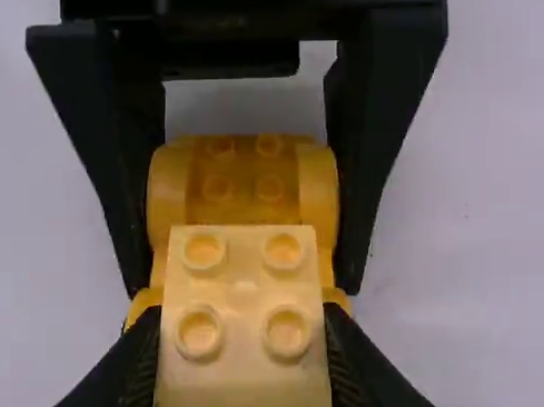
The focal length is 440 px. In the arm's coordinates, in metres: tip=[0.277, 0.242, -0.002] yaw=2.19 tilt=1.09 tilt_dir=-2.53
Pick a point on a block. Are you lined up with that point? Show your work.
Block: pixel (244, 371)
Spot straight below the gripper: (247, 329)
Offset right in the image ≈ 0.000 m
Offset up in the image ≈ -0.011 m
Image right, in the arm's axes = (cos(yaw), sin(yaw)) = (cos(2.19), sin(2.19)) = (-0.580, 0.814)
Image up, in the arm's axes = (-sin(yaw), cos(yaw)) = (-0.814, -0.580)
Move = offset right · image right + offset up · image up = 0.000 · (-0.580, 0.814) + (-0.011) · (-0.814, -0.580) = (0.009, 0.006) m
Target = tip + move = (0.277, 0.242) + (0.009, 0.006) = (0.286, 0.248) m
Length of the move = √(0.009² + 0.006²) = 0.011 m
Lined up (within 0.02 m)? 0.011 < 0.02, so yes
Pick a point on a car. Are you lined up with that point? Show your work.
Car: pixel (246, 189)
Spot straight below the gripper: (247, 329)
Offset right in the image ≈ 0.001 m
Offset up in the image ≈ 0.042 m
Image right, in the arm's axes = (cos(yaw), sin(yaw)) = (cos(2.19), sin(2.19)) = (-0.580, 0.814)
Image up, in the arm's axes = (-sin(yaw), cos(yaw)) = (-0.814, -0.580)
Move = offset right · image right + offset up · image up = 0.001 · (-0.580, 0.814) + 0.042 · (-0.814, -0.580) = (-0.035, -0.024) m
Target = tip + move = (0.277, 0.242) + (-0.035, -0.024) = (0.242, 0.218) m
Length of the move = √((-0.035)² + (-0.024)²) = 0.042 m
Lined up (within 0.02 m)? 0.042 ≥ 0.02, so no
